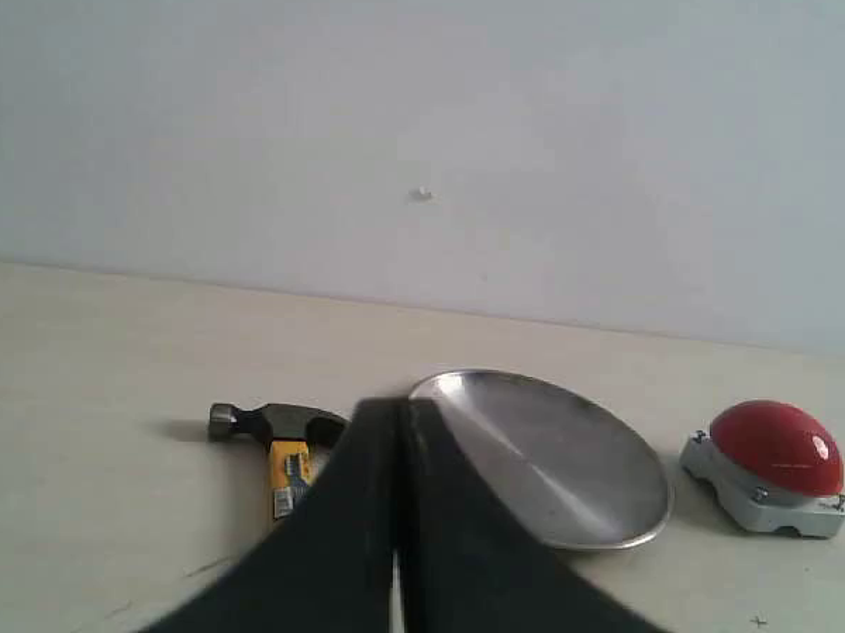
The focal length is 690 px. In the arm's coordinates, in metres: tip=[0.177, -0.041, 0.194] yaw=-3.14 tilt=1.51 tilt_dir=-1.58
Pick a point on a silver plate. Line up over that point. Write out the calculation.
Silver plate: at (552, 450)
Where the gripper would land: below the image
Offset right in the image ≈ 0.168 m
Offset up in the image ≈ 0.333 m
Image right, in the arm's axes = (cos(yaw), sin(yaw)) = (cos(-3.14), sin(-3.14)) = (-1.000, -0.002)
Image up, in the arm's axes = (-sin(yaw), cos(yaw)) = (0.002, -1.000)
Move = offset right · image right + offset up · image up = 0.168 · (-1.000, -0.002) + 0.333 · (0.002, -1.000) = (-0.167, -0.333) m
New position = tip + move = (0.177, -0.041) + (-0.167, -0.333) = (0.010, -0.374) m
Length of the move = √((-0.167)² + (-0.333)²) = 0.373 m
Lined up before the move (within 0.02 m)? 0.373 ≥ 0.02, so no
